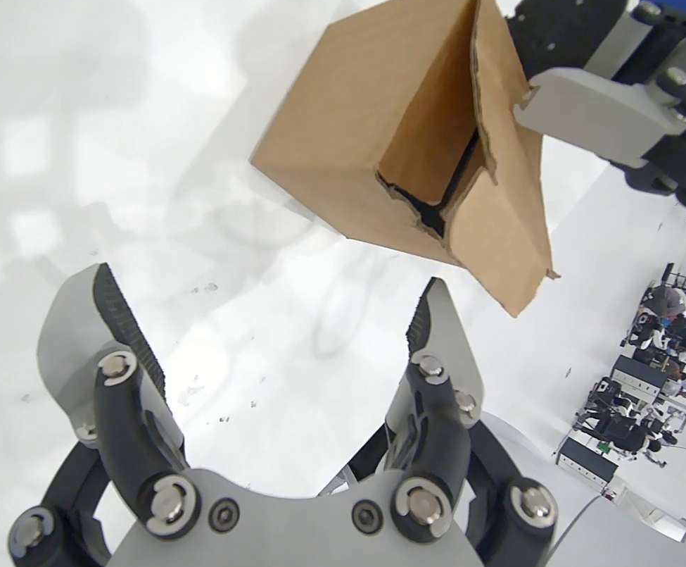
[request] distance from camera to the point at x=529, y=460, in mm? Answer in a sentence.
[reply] That's 396 mm.
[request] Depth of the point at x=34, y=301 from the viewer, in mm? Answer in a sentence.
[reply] I'd estimate 117 mm.
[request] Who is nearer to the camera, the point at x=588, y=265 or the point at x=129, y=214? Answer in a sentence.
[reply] It's the point at x=129, y=214.
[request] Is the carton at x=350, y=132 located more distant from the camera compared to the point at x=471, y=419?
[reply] Yes
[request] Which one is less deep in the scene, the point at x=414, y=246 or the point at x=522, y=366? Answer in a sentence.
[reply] The point at x=414, y=246 is the nearer one.
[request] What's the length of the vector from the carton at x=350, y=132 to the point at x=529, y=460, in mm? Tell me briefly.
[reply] Approximately 427 mm.
